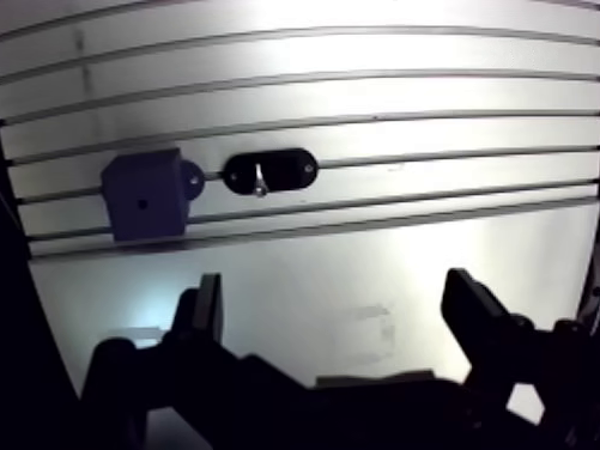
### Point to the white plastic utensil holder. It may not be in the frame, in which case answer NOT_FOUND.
NOT_FOUND

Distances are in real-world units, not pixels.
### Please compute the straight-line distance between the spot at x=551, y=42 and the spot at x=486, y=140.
That's roughly 0.163 meters.

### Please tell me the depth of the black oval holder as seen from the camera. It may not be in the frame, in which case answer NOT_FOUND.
It's 0.497 meters away.

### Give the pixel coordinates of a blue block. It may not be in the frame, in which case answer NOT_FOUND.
x=146, y=198

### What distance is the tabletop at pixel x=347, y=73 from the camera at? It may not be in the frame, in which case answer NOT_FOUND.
About 0.488 meters.

